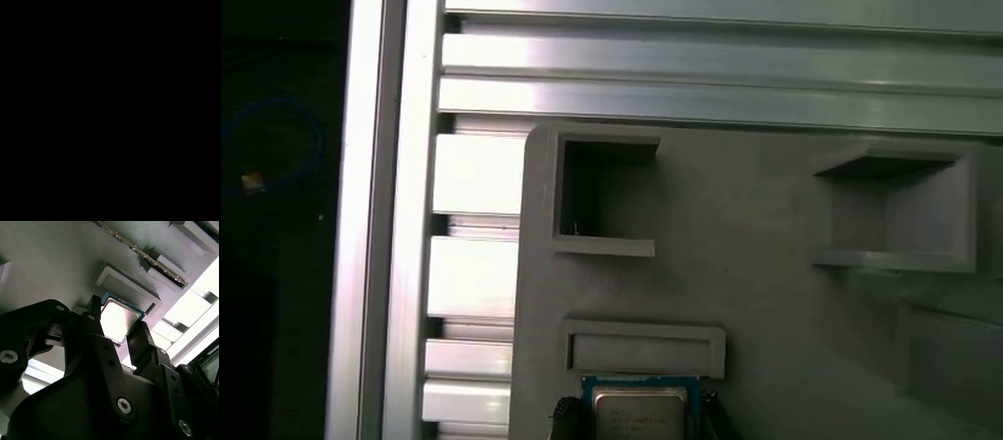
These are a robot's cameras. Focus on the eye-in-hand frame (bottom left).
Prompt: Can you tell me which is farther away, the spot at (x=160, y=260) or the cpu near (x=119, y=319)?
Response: cpu near (x=119, y=319)

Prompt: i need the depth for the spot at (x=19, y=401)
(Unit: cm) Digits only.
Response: 6.3

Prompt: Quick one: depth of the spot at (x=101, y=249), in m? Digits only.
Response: 0.142

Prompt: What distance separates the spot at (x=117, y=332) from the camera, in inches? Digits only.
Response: 6.5

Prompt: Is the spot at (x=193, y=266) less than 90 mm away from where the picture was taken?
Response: no

